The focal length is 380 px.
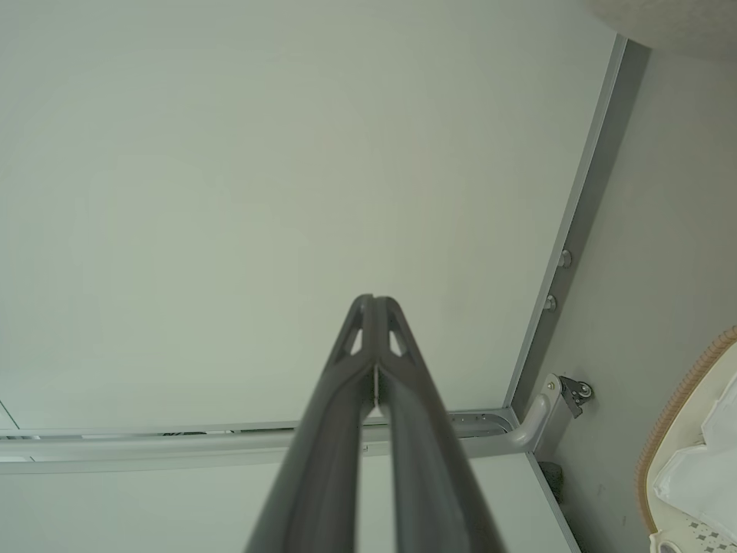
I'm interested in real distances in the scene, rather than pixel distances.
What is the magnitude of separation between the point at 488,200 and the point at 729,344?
0.40 meters

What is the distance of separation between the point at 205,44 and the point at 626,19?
499 millimetres

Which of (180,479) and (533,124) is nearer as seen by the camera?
(533,124)

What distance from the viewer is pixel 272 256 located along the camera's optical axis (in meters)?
0.68

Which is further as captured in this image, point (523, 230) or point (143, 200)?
point (523, 230)

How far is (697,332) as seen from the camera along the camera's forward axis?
0.51 meters

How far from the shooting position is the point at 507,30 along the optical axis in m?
0.53

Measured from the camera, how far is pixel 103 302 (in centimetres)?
68.1

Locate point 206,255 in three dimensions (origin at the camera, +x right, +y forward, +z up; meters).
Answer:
(-0.287, 0.660, 0.038)

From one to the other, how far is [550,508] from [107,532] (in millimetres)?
812

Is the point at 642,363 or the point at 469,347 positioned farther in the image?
the point at 469,347

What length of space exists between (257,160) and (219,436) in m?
0.61

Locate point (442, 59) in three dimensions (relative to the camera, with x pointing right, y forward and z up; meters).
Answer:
(0.108, 0.542, 0.316)

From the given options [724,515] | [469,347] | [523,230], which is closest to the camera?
[724,515]

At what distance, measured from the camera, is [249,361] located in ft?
2.58

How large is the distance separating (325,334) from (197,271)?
0.904 ft

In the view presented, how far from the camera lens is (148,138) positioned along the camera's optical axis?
0.56 meters

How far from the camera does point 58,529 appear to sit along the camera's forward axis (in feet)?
2.06

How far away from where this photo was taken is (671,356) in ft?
1.81

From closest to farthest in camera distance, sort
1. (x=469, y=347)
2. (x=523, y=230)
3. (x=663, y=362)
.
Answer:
(x=663, y=362), (x=523, y=230), (x=469, y=347)

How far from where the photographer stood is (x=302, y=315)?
29.42 inches

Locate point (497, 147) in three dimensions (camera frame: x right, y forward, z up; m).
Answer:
(0.210, 0.614, 0.212)

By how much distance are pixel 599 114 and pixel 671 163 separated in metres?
0.13
